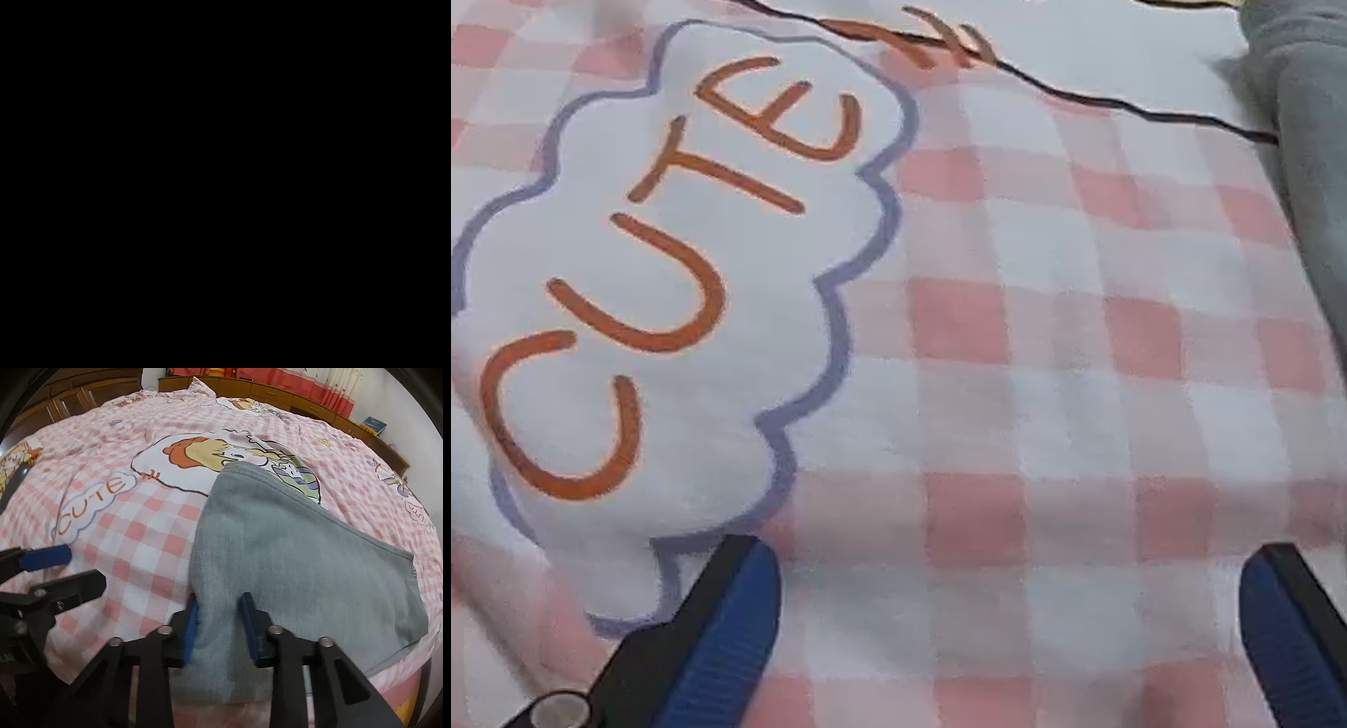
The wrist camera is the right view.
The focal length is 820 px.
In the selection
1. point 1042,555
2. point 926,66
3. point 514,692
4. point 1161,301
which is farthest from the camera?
point 926,66

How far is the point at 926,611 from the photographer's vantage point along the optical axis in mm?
127

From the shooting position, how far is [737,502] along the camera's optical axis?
124 mm

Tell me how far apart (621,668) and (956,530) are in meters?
0.061

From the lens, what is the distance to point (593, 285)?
0.135 metres

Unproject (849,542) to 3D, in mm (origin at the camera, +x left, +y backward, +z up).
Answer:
(8, -126, -28)

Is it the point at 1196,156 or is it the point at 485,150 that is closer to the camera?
the point at 485,150

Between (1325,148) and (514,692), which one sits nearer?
(514,692)

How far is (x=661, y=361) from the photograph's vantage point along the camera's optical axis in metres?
0.131

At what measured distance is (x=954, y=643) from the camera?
12.6cm

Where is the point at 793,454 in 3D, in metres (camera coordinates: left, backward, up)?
(0.017, -0.128, -0.014)

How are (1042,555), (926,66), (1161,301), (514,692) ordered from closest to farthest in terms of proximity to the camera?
(514,692) < (1042,555) < (1161,301) < (926,66)

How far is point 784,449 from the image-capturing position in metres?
0.128

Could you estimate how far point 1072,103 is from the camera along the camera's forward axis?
0.592ft

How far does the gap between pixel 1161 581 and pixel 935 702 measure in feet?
0.148

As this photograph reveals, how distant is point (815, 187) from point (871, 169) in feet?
0.039

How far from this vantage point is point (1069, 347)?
144 mm

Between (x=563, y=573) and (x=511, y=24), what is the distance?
0.457ft

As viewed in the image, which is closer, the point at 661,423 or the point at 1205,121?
the point at 661,423

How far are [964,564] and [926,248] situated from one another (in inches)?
2.24

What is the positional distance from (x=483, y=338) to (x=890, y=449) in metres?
0.072

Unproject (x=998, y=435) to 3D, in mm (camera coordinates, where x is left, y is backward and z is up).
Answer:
(-16, -136, -12)

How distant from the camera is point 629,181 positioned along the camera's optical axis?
0.148 metres
